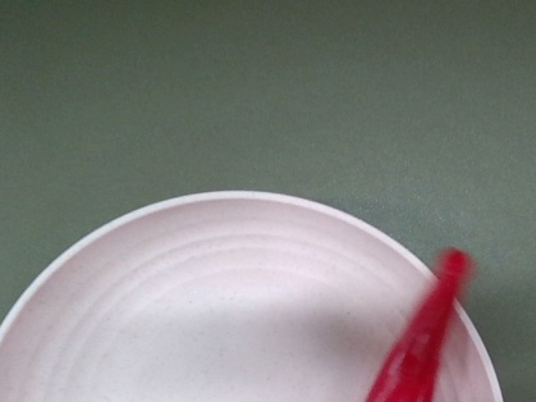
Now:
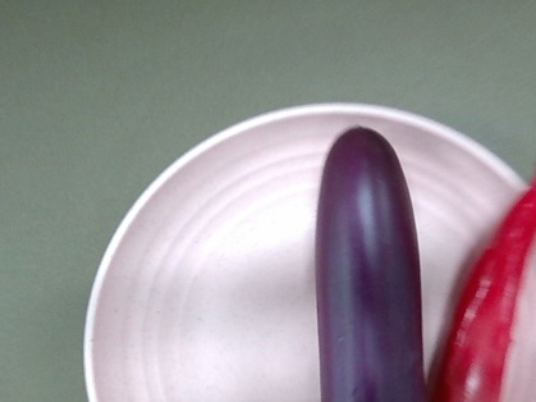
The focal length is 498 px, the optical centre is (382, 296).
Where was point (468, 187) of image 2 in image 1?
[387, 277]
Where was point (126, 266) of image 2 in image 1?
[27, 343]
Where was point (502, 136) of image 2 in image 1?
[432, 224]
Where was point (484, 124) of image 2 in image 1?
[413, 211]
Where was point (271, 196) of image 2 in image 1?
[187, 276]
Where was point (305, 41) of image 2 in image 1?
[235, 123]
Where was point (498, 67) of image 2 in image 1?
[429, 155]
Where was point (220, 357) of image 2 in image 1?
out of view
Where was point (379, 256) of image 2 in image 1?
moved
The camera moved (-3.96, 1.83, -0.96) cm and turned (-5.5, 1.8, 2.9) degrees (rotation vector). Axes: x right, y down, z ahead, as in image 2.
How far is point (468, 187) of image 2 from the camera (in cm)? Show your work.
Match in image 1: (387, 277)
Lens distortion: small
With the camera's turn undone = (387, 277) rotated by (5.5, -1.8, -2.9) degrees = (369, 229)
Disparity in x = 369 - 468 = -99 px
Pixels from centre = 369 - 382 = -13 px
Depth = (focal length * move right - pixels from centre * move ahead) / disparity = (498 * (-3.96) - (-13) * (-0.96)) / (-99) = (-1972.08 - 12.48) / (-99) = -1984.56 / (-99) = 20.0 cm
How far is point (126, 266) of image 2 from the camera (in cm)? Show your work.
Match in image 1: (27, 343)
Lens distortion: small
With the camera's turn undone = (27, 343) rotated by (5.5, -1.8, -2.9) degrees = (7, 314)
Disparity in x = 7 - 126 = -119 px
Pixels from centre = 7 - 382 = -375 px
Depth = (focal length * move right - pixels from centre * move ahead) / disparity = (498 * (-3.96) - (-375) * (-0.96)) / (-119) = (-1972.08 - 360) / (-119) = -2332.08 / (-119) = 19.6 cm
